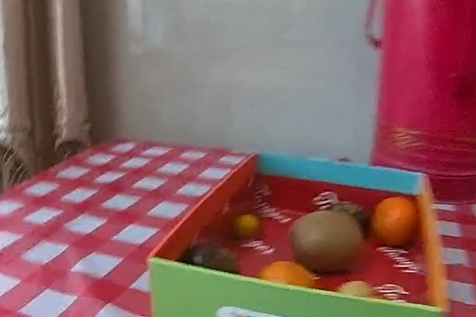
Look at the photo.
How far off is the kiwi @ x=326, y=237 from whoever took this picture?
around 35.2cm
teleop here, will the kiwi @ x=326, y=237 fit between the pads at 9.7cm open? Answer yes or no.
yes
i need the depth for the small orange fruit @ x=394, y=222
around 39.2cm
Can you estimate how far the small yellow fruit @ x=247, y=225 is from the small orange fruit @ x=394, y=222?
around 12.8cm
